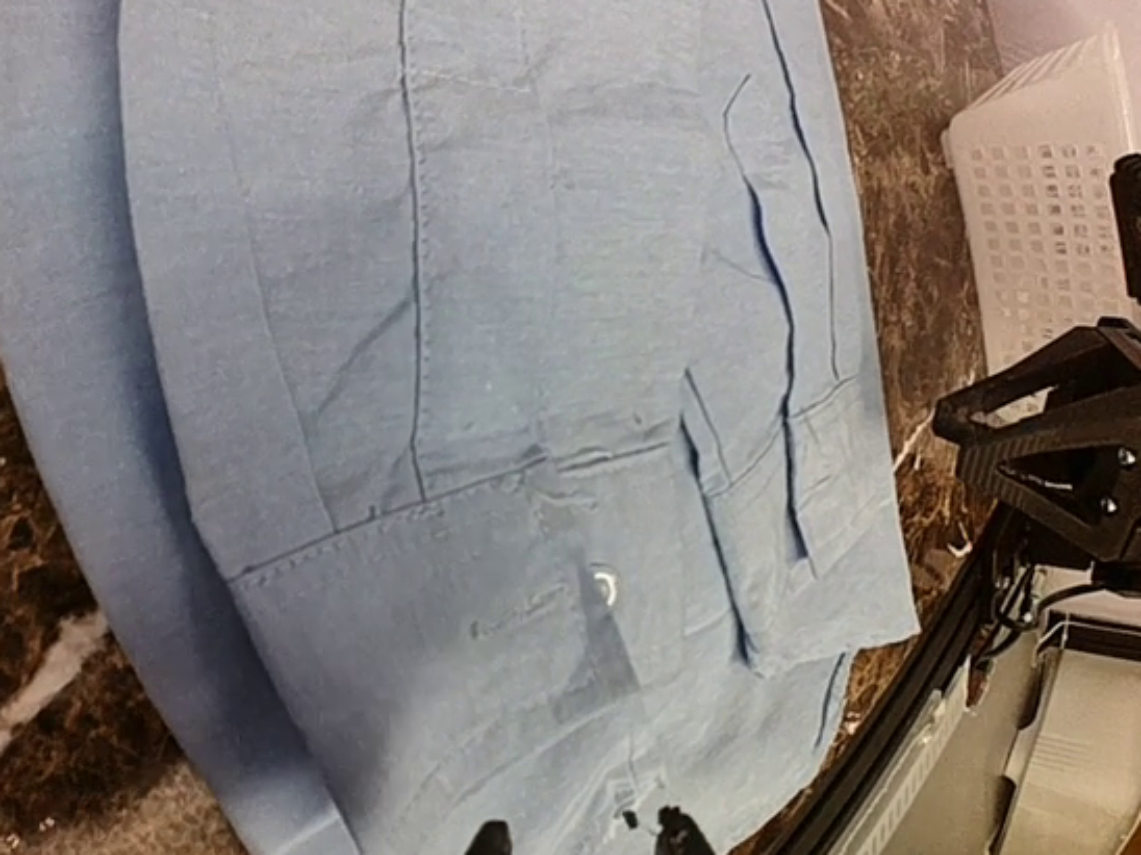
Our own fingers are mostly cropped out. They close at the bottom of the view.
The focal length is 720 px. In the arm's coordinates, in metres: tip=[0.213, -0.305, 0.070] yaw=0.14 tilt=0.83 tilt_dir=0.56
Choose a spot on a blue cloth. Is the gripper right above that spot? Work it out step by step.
Blue cloth: at (429, 308)
Where the gripper would land: (434, 754)
Error right in the picture ≈ 0.009 m
Error up in the picture ≈ 0.079 m
Picture right, in the arm's axes = (cos(yaw), sin(yaw)) = (cos(0.14), sin(0.14)) = (0.990, 0.140)
Picture up, in the arm's axes = (-sin(yaw), cos(yaw)) = (-0.140, 0.990)
Move = error right × picture right + error up × picture up = 0.009 × (0.990, 0.140) + 0.079 × (-0.140, 0.990) = (-0.002, 0.079) m
New position = tip + move = (0.213, -0.305) + (-0.002, 0.079) = (0.211, -0.226) m
Distance to move = √((-0.002)² + 0.079²) = 0.079 m
Lined up (within 0.02 m)? 0.079 ≥ 0.02, so no
